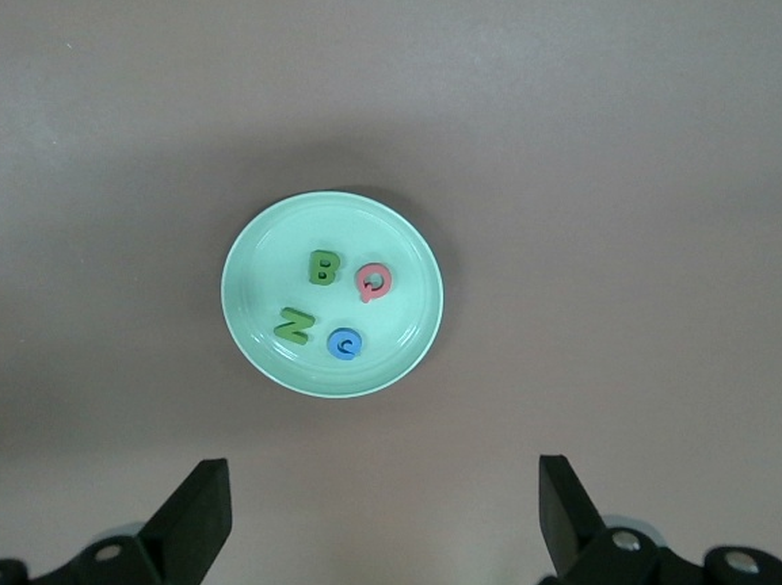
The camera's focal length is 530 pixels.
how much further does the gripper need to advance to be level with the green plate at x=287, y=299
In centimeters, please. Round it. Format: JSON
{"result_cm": 33}
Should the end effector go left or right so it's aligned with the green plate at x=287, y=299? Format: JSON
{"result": "left"}
